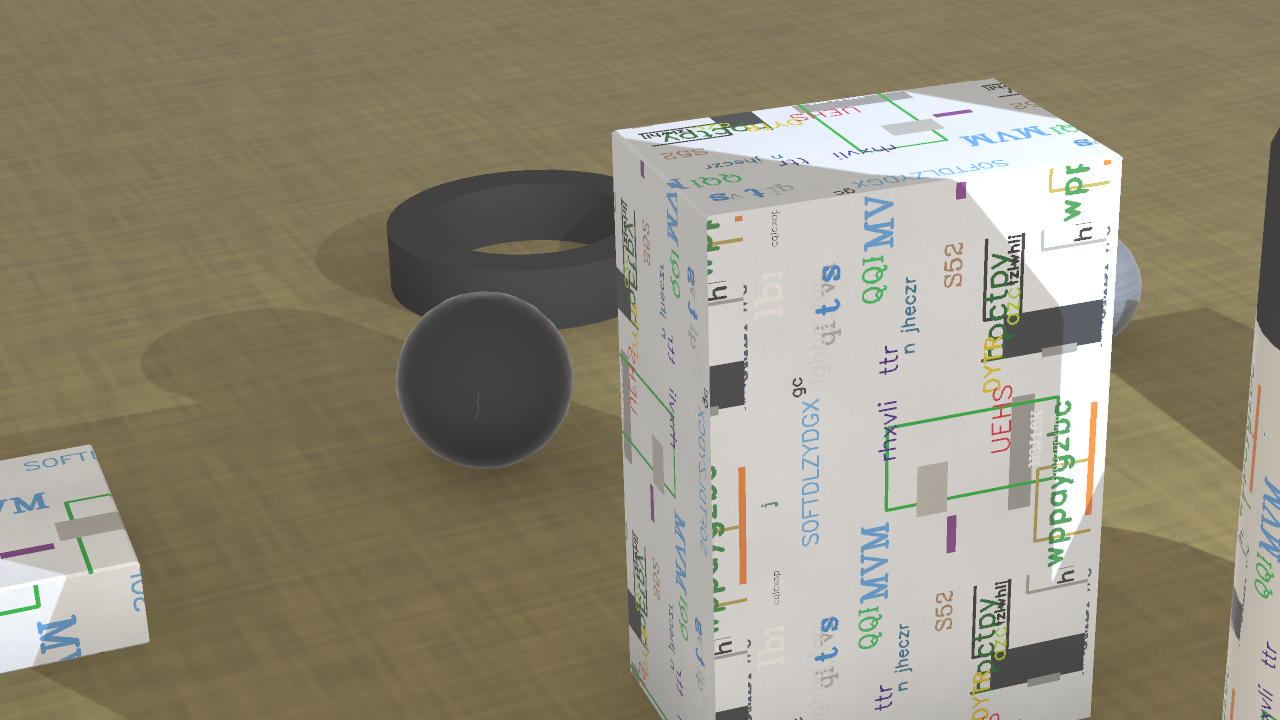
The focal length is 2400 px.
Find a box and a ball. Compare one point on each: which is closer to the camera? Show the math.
Box: pixel (865, 406), depth ≈ 56.9 cm
Ball: pixel (484, 380), depth ≈ 74.0 cm
Comparison: 56.9 < 74.0
Closer: box
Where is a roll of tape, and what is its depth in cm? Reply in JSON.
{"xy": [506, 219], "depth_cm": 95.3}
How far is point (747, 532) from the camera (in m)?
0.572
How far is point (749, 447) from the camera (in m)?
0.563
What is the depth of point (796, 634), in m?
0.588
